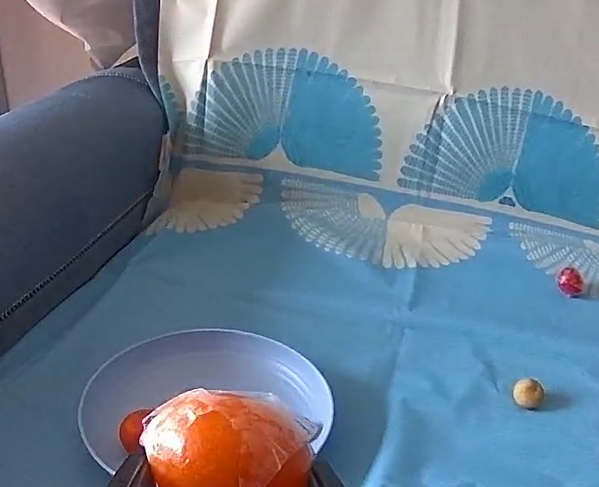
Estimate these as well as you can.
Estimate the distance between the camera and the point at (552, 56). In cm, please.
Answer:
~74.8 cm
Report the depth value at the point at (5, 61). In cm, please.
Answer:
~117.0 cm
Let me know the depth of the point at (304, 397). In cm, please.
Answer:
~51.7 cm
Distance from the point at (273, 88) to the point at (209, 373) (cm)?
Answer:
~42.7 cm
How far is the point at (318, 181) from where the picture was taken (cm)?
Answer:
~85.5 cm
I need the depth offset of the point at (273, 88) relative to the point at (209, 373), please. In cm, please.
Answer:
~28.7 cm
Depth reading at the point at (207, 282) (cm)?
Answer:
~68.9 cm
